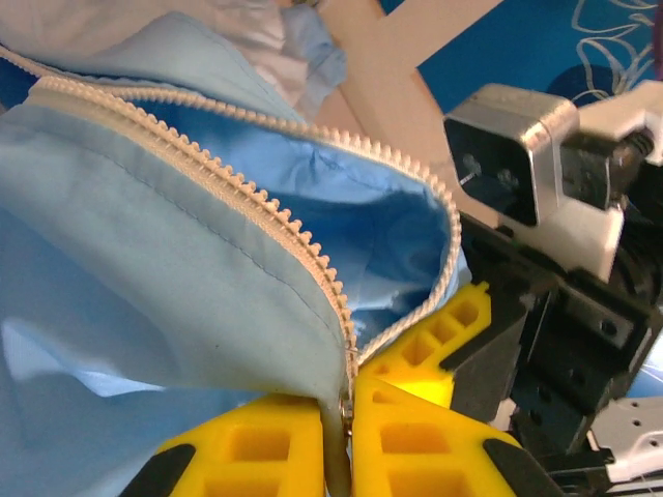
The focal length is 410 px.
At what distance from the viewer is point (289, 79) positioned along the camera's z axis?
18.84 inches

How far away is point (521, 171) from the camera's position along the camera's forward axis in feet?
0.431

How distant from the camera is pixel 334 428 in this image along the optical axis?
0.076 meters

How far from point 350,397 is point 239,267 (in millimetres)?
34

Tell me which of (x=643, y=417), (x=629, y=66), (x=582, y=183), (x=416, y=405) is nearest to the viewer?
(x=416, y=405)

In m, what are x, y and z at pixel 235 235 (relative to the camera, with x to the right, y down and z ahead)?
(-0.020, -0.003, 0.084)

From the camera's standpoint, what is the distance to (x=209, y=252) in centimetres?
8.5

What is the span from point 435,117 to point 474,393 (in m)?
0.656

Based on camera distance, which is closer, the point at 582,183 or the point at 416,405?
the point at 416,405

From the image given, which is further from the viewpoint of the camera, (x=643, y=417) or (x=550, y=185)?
(x=643, y=417)

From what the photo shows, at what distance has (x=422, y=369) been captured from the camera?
13.9 cm

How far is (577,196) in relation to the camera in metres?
0.132

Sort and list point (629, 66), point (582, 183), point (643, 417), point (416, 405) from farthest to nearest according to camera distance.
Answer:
point (629, 66), point (643, 417), point (582, 183), point (416, 405)

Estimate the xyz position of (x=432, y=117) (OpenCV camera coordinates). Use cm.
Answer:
(17.9, -23.3, 72.6)

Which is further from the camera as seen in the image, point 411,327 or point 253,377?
point 411,327

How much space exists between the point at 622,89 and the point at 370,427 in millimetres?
720

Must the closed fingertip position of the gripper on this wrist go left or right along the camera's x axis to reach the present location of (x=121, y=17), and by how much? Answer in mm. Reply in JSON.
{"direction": "left", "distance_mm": 160}

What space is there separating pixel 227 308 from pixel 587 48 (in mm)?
730

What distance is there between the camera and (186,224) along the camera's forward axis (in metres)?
0.086

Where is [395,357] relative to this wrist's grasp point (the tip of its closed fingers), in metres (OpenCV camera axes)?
(0.021, 0.004, 0.051)

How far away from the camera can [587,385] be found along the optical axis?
149 millimetres

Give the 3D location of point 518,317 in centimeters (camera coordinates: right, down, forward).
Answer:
(6.5, 2.4, 14.2)

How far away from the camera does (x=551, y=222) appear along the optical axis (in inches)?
6.18

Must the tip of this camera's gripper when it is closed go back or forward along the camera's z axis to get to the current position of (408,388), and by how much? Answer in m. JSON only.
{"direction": "forward", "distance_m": 0.043}

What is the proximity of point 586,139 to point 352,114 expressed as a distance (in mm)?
665

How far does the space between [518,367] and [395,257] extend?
8.1 centimetres

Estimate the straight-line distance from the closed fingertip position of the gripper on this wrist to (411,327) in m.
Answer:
0.064
